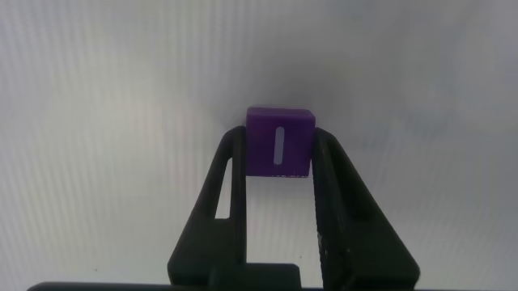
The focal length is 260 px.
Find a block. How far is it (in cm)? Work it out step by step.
Pixel: (279, 128)
Edge pixels: (278, 176), (281, 109)
Size in the image = sqrt((281 - 278)^2 + (176 - 109)^2) = 67 px
True size ≈ 3.1 cm
Depth = focal length * true size / size in the image = 260 * 3.1 / 67 = 12.0 cm
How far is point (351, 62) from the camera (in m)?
0.114
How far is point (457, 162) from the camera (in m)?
0.131
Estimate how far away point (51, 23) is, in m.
0.108
